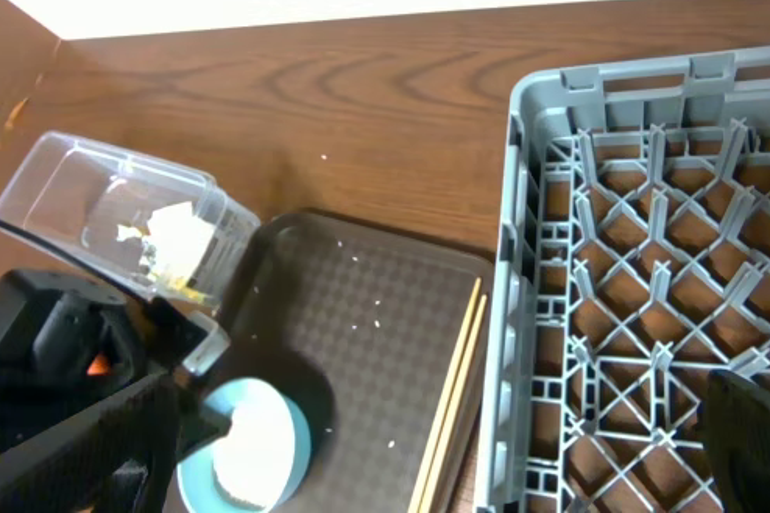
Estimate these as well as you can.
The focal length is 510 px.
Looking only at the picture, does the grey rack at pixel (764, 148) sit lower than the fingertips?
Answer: No.
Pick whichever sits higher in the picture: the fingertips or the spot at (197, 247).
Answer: The spot at (197, 247).
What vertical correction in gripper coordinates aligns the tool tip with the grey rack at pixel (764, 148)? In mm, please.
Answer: Down by 41 mm.
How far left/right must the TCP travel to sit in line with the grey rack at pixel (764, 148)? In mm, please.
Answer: Right by 265 mm.
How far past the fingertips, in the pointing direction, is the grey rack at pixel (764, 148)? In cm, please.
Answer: ~33.8 cm.
